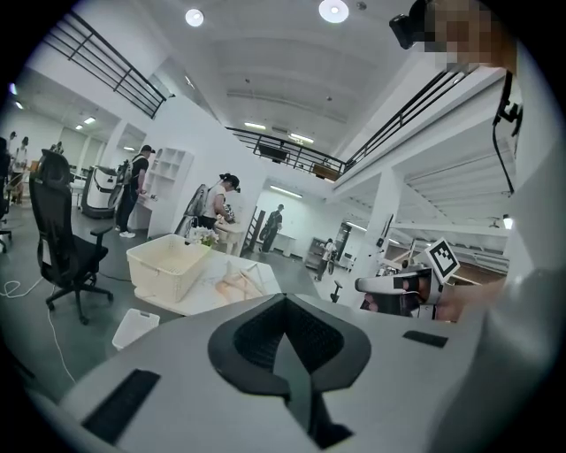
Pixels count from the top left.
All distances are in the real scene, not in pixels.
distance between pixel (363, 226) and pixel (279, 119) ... 5.67 m.
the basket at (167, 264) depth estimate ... 0.57 m.
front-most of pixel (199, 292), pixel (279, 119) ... Pixel (199, 292).
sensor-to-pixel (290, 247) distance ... 4.86 m.
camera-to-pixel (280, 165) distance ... 3.82 m.
